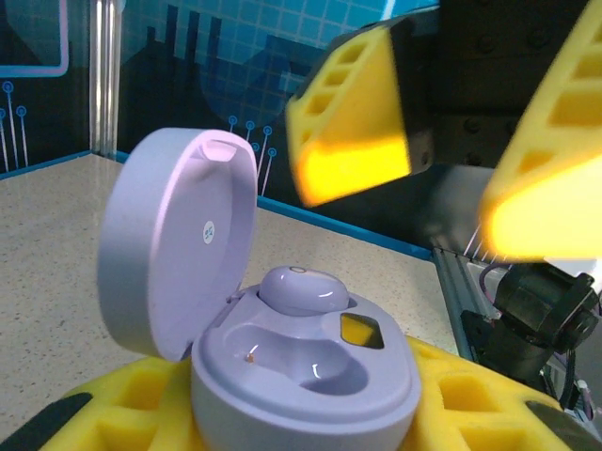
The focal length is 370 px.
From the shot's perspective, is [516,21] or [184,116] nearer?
[516,21]

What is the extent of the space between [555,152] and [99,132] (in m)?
0.852

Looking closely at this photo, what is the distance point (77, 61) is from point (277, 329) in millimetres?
799

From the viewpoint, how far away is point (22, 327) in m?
0.335

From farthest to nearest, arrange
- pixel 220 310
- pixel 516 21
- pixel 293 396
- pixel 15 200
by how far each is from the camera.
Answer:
pixel 15 200 → pixel 516 21 → pixel 220 310 → pixel 293 396

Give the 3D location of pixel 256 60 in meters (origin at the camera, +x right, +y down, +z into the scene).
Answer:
(-0.082, -0.302, 0.670)

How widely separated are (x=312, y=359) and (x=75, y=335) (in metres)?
0.357

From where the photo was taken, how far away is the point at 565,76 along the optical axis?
75 millimetres

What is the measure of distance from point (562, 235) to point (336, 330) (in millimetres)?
48

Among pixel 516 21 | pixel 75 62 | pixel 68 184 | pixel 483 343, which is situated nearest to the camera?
pixel 516 21

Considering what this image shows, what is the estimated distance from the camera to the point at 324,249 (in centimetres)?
61.4

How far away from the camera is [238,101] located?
0.706m

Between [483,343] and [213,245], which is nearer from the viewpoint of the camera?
[213,245]

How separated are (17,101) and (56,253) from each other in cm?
32.2

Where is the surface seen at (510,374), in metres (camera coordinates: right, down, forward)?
(0.238, 0.170, 0.411)

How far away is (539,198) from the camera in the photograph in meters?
0.067

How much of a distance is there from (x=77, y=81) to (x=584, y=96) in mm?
820

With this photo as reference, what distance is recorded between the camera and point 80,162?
0.684 meters

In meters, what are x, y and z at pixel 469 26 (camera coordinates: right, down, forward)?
(0.057, -0.067, 0.123)

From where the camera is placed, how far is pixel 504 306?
394 millimetres

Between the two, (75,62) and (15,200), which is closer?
(15,200)

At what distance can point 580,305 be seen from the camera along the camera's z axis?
0.348 metres

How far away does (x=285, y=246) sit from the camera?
0.590 m
